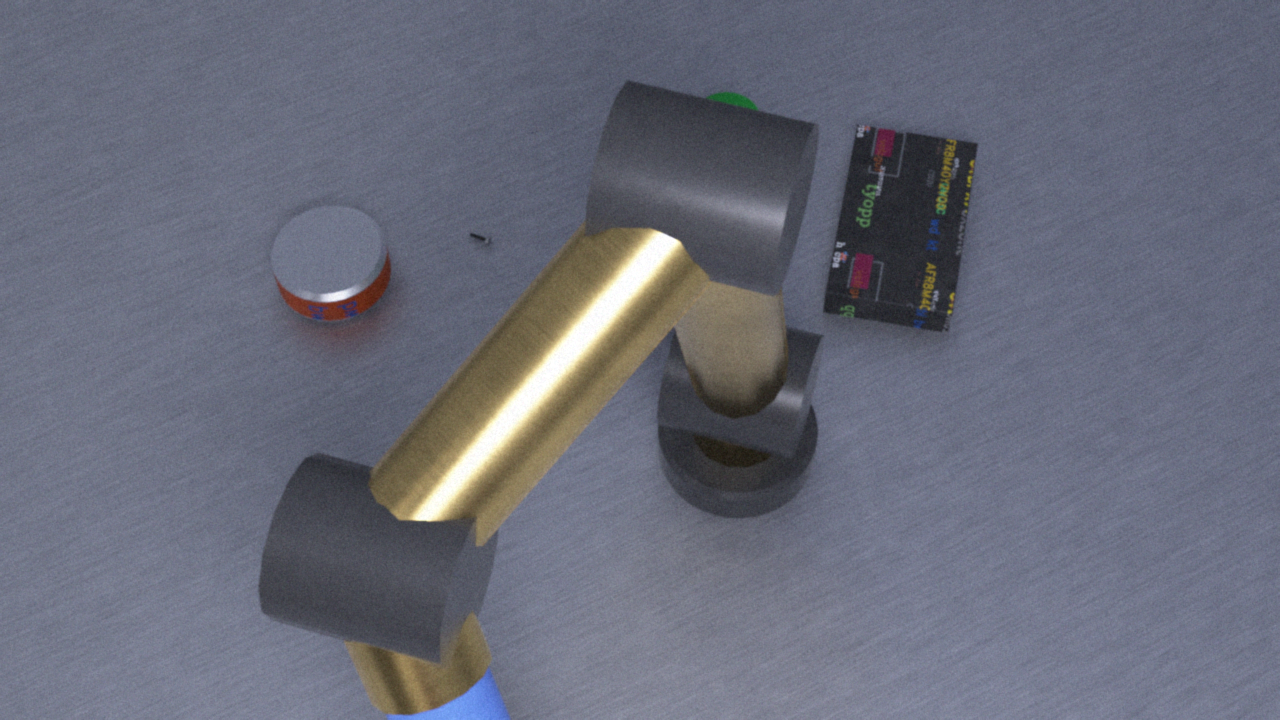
what is distance of the can located at (331, 263) to the camera
Use cm.
144 cm.
Quick check: how far is the spot at (520, 298) from the box located at (901, 229), in cm?
58 cm.
Compute the depth of the box located at (901, 229) in camera coordinates. Use cm.
146 cm.
Where along the depth axis is the spot at (520, 298), counting from the camera, in cm?
95 cm.
